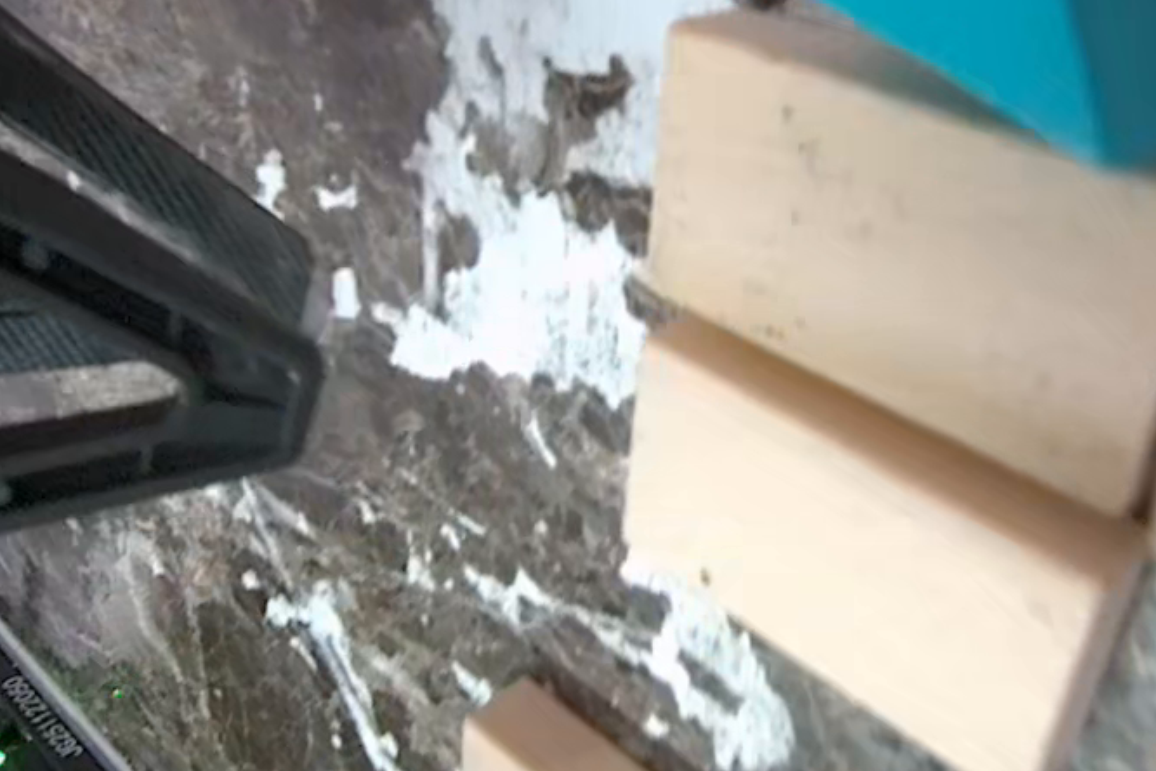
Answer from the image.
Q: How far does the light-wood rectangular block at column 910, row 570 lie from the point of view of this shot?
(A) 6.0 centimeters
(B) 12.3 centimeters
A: B
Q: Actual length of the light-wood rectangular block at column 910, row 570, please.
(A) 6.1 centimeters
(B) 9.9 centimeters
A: A
